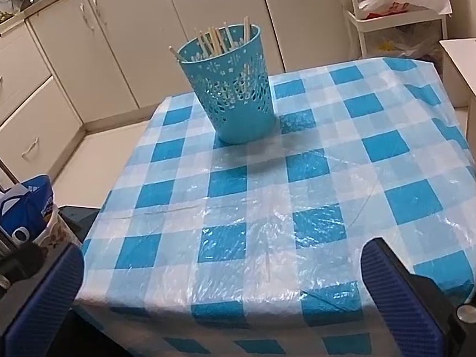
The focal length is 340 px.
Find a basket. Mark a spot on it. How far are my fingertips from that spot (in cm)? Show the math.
Where the fingertips would meet: at (225, 244), depth ≈ 12.9 cm
Basket: at (231, 84), depth ≈ 47.8 cm
Ahead = object depth - fingertip depth = 47.8 - 12.9 = 34.9 cm
Right of the fingertips ≈ 1.1 cm
Down from the fingertips ≈ -12.9 cm
Distance = √(ahead² + right² + down²) = √(34.9² + 1.1² + (-12.9)²) = 37.2 cm
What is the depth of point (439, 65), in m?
1.112
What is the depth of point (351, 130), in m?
0.487
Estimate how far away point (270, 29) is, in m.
1.367
